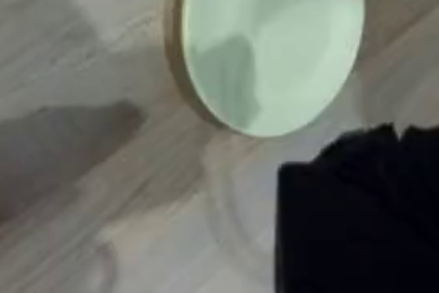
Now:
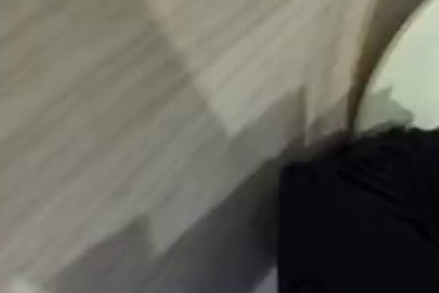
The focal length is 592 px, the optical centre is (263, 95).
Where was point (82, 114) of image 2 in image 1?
out of view
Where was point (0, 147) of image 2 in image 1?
out of view
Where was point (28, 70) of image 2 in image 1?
out of view
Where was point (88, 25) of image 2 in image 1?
out of view
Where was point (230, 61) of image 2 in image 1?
out of view
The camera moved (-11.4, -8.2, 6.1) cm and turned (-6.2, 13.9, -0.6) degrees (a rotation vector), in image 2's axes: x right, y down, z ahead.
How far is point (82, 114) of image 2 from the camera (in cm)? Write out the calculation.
Match in image 1: out of view, so can't triangulate
Depth by eye ≈ 10.2 cm
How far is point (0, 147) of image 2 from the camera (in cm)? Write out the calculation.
Match in image 1: out of view, so can't triangulate
Depth by eye ≈ 9.1 cm
